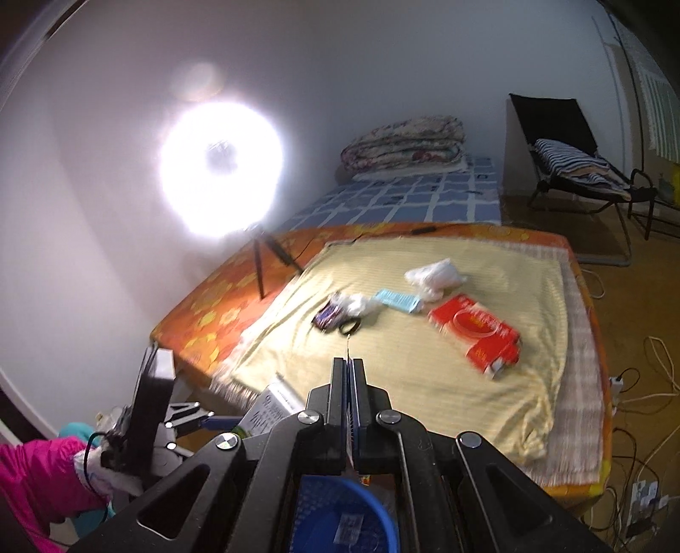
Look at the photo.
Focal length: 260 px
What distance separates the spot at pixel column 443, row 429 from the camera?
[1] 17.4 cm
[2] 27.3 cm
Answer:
[2]
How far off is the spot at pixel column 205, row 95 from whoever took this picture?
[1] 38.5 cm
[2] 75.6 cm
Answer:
[2]
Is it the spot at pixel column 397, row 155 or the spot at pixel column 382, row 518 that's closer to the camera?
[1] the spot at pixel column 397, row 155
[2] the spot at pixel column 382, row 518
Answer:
[2]
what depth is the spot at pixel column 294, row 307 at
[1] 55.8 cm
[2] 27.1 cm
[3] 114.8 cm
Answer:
[1]
